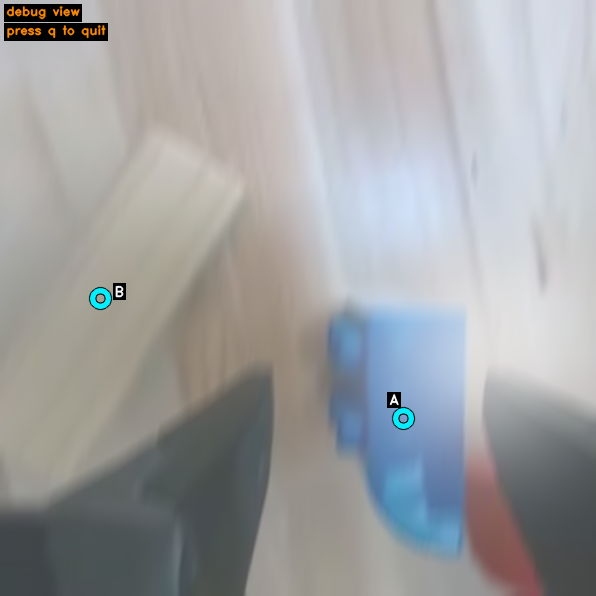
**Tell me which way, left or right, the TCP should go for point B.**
left

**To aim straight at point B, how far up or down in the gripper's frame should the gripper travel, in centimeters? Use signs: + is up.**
+1.7

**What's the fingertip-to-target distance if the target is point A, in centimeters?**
1.3

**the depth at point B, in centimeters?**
11.2

